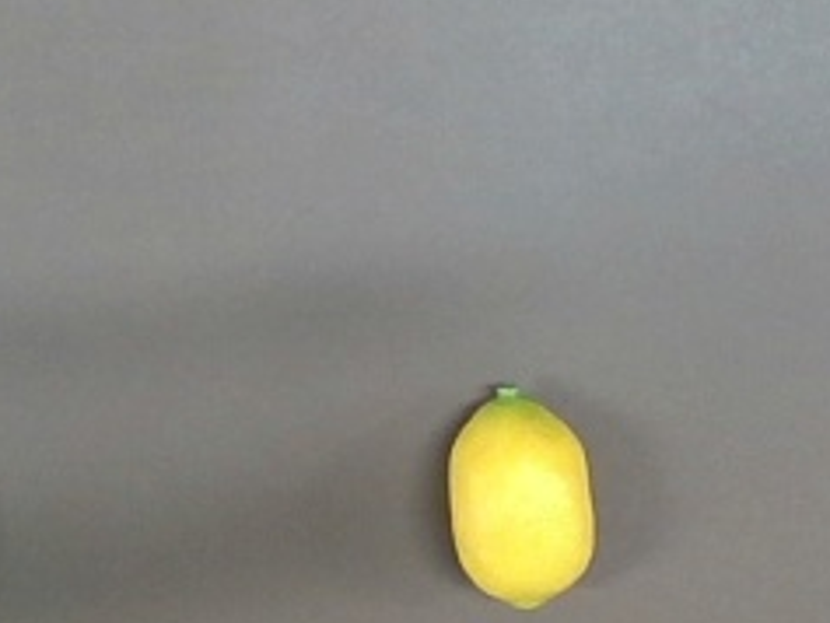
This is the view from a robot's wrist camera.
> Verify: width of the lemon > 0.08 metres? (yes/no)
no
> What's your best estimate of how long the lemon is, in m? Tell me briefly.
Roughly 0.093 metres.
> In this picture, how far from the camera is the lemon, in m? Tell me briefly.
About 0.544 metres from the camera.
